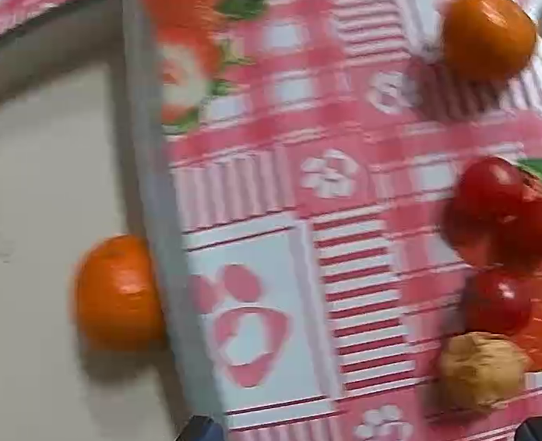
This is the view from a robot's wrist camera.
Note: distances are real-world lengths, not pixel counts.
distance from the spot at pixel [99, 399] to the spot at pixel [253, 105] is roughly 0.13m
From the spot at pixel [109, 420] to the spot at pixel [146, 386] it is 0.02m.
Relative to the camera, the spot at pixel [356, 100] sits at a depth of 0.18m.
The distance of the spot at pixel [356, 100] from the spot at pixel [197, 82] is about 0.06m.
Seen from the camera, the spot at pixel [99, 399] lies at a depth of 0.17m.
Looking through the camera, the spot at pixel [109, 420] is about 0.17m away.
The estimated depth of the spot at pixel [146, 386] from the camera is 0.17m.
